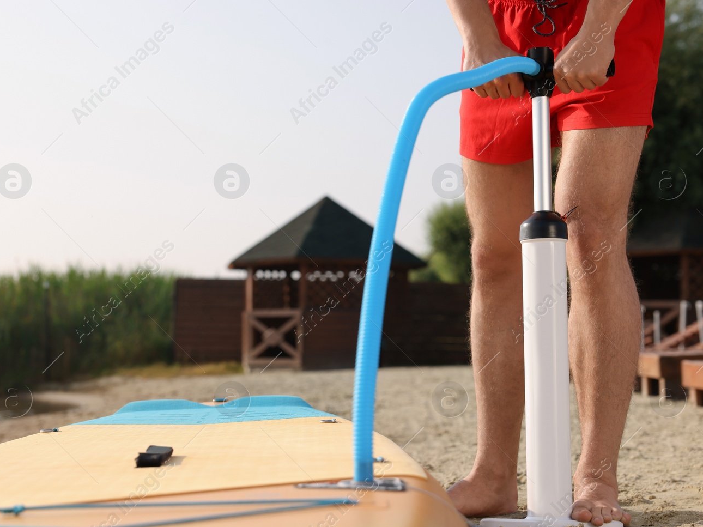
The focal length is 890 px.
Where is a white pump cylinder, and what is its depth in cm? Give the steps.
Pixel: (546, 376)
Opposite edges: (544, 241), (554, 518)
Size in pixels = sqrt((554 - 544)^2 + (518 - 241)^2) = 277 px
Real size: about 46.3 cm
Distance = focal length * real size / size in pixels = 890 * 46.3 / 277 = 148.8 cm
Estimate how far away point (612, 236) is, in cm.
170.7
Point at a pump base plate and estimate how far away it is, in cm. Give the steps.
Pixel: (545, 524)
Opposite edges: (480, 522), (622, 526)
Size in pixels = sqrt((622 - 480)^2 + (526 - 522)^2) = 142 px
Real size: about 24.4 cm
Distance = focal length * real size / size in pixels = 890 * 24.4 / 142 = 152.9 cm
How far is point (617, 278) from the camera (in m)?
1.70
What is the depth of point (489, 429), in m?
1.83
